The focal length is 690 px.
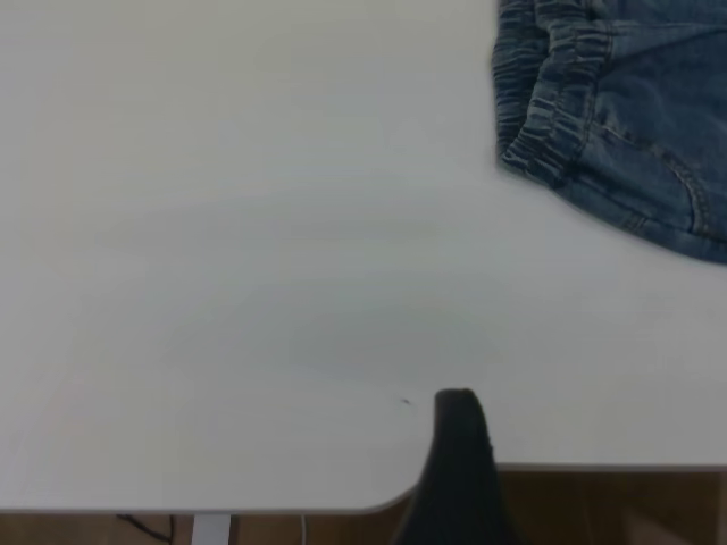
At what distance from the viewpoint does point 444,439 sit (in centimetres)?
10.7

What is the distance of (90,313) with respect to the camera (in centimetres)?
41.7

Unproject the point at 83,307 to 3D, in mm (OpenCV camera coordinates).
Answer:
(-172, 16, 419)

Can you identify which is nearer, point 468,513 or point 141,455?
point 468,513

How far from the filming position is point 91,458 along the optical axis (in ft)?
1.221

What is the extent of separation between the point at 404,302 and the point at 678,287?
166 millimetres

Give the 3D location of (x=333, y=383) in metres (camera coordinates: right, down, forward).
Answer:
(-0.022, 0.059, 0.396)

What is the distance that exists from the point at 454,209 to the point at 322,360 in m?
0.134

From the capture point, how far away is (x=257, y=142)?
478mm

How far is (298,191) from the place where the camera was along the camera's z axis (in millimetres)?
459

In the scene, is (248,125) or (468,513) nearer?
(468,513)

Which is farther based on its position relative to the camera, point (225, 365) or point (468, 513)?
point (225, 365)

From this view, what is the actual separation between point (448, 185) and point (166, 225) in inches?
7.27

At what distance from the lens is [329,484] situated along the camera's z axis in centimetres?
36.7

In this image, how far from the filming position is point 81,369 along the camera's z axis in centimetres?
39.9

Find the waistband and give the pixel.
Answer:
[545,102]

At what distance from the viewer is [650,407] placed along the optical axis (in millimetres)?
390

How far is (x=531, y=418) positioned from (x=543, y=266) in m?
0.100
